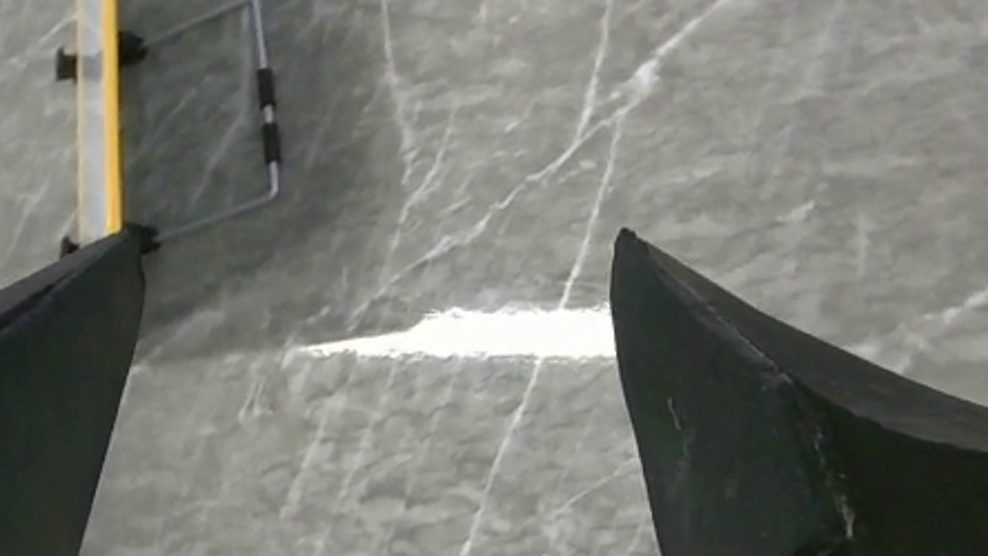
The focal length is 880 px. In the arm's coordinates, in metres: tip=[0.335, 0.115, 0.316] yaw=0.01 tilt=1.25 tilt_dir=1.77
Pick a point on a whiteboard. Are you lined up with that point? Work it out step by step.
Whiteboard: at (101, 1)
Going straight down, the gripper lands at: (714, 381)
Gap right in the picture ≈ -0.252 m
Gap up in the picture ≈ 0.185 m
Picture right, in the arm's axes = (cos(yaw), sin(yaw)) = (cos(0.01), sin(0.01)) = (1.000, 0.010)
Picture up, in the arm's axes = (-sin(yaw), cos(yaw)) = (-0.010, 1.000)
Move = gap right × picture right + gap up × picture up = -0.252 × (1.000, 0.010) + 0.185 × (-0.010, 1.000) = (-0.254, 0.182) m
Goal = tip + move = (0.335, 0.115) + (-0.254, 0.182) = (0.081, 0.297) m
Distance to move = √((-0.254)² + 0.182²) = 0.312 m
Lined up (within 0.02 m)? 0.312 ≥ 0.02, so no
